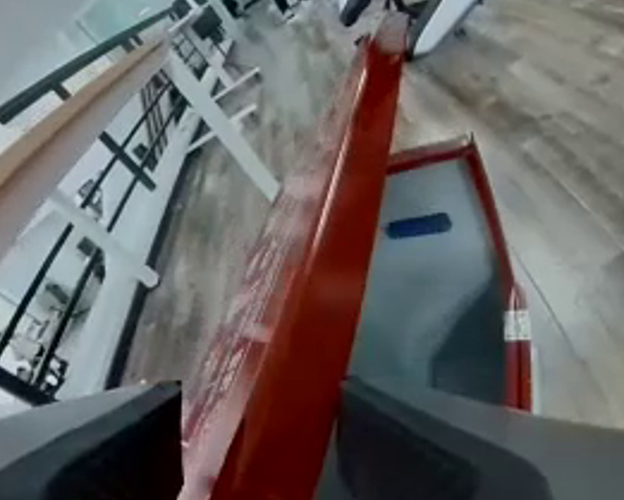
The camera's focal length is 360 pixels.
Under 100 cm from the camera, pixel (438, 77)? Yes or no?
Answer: No.
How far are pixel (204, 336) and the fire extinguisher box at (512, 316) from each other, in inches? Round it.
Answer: Just about 39 in.
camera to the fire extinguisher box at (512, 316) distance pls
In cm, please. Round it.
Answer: The depth is 41 cm.
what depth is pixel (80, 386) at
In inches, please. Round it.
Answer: It's 45 in away.
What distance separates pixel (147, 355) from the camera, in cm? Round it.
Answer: Looks like 125 cm.
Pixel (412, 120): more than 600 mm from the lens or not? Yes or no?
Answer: Yes.
